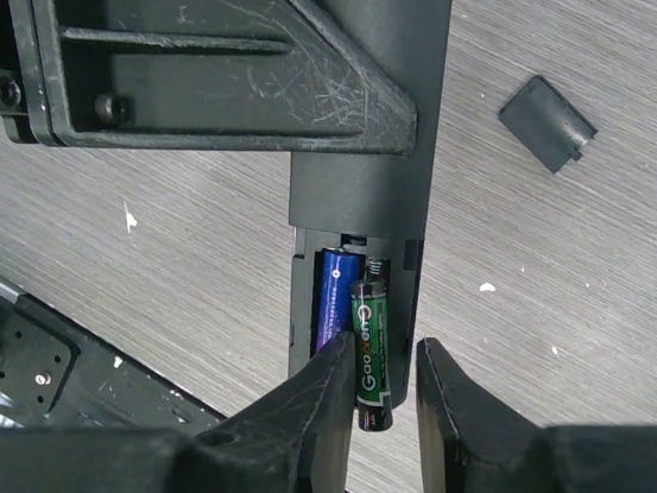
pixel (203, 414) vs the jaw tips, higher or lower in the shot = lower
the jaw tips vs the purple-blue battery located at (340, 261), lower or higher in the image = lower
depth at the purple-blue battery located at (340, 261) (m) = 0.14
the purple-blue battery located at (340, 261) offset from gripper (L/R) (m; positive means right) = -0.01
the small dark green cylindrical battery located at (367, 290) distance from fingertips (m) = 0.02
